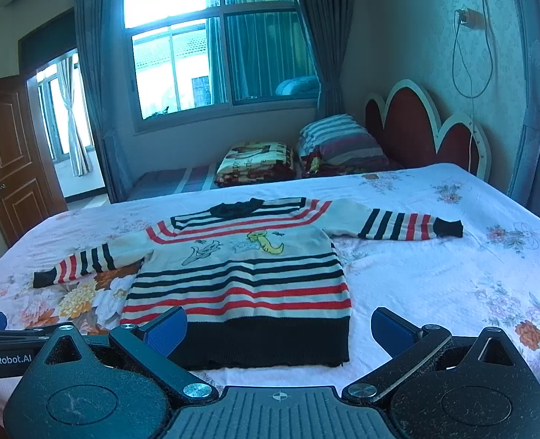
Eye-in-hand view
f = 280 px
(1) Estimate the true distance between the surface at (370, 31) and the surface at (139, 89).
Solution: 2.10 meters
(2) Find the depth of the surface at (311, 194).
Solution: 0.88 meters
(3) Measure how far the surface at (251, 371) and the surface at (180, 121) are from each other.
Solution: 2.29 meters
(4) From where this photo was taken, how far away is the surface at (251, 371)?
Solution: 0.35 meters
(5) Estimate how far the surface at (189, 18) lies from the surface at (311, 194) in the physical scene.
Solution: 2.07 meters
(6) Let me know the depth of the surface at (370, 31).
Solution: 1.92 meters
